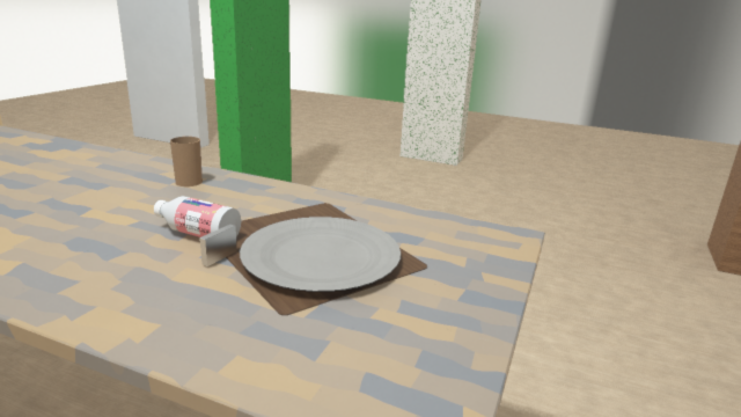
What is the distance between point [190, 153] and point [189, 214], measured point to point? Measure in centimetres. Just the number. 28
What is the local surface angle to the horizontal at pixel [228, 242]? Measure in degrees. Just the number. 90
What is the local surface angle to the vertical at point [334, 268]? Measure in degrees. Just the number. 90
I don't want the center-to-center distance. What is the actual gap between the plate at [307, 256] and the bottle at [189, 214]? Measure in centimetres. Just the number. 3
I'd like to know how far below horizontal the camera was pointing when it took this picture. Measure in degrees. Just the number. 22
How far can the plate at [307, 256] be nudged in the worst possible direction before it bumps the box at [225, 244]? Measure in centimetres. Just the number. 1
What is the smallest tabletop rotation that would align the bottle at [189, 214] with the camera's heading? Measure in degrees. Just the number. 67
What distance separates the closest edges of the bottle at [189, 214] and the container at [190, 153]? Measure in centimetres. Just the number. 19
